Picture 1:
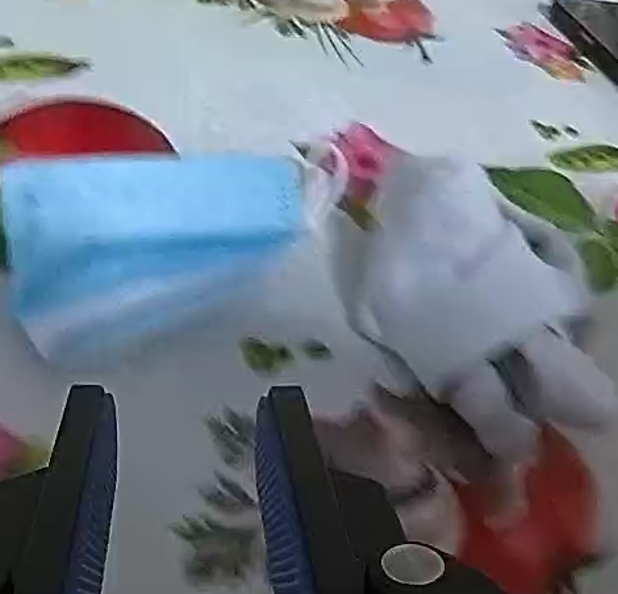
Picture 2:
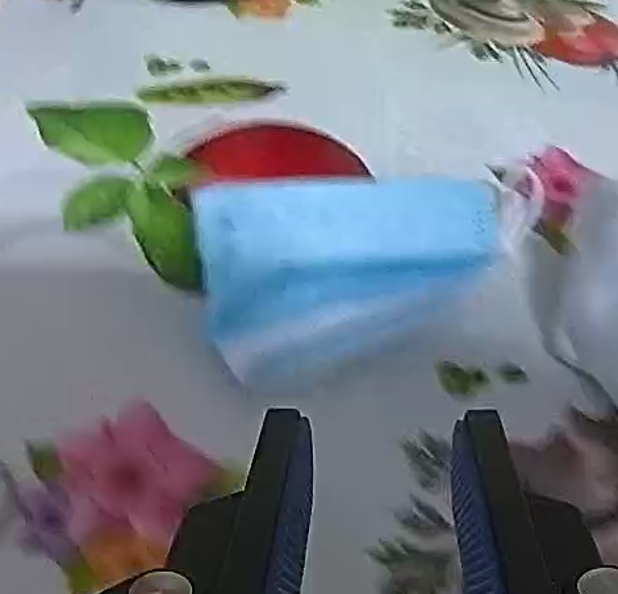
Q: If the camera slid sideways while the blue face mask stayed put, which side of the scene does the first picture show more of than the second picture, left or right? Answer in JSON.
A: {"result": "right"}
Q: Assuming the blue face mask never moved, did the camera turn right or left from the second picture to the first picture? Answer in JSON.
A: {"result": "right"}
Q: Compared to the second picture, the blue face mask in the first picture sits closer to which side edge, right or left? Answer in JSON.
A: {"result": "left"}
